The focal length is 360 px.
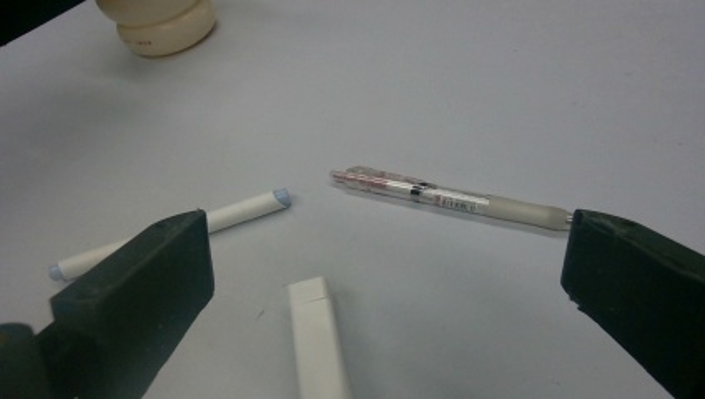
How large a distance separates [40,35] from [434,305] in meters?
0.585

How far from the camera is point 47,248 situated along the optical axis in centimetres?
23.5

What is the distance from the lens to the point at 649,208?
0.618ft

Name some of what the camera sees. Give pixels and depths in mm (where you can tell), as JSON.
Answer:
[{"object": "clear pen", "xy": [441, 198]}, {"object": "short white stick", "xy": [321, 349], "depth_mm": 149}]

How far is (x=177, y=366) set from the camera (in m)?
0.174

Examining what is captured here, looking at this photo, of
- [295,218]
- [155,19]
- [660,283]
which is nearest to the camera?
[660,283]

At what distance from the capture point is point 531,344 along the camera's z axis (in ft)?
0.513

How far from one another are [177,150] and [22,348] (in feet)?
0.847

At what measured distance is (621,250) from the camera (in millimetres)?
70

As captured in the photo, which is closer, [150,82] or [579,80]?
[579,80]

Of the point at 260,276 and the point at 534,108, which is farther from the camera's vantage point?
the point at 534,108

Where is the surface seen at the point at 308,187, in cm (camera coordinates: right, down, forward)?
(-2.8, -0.8, 23.4)

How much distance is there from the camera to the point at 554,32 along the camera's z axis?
29.9 cm

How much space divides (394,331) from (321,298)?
38mm

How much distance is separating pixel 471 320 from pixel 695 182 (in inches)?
5.85

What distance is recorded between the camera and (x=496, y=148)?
0.752ft

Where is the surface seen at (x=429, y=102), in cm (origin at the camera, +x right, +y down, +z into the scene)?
(5.8, -7.2, 26.7)

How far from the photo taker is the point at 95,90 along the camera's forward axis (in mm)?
356
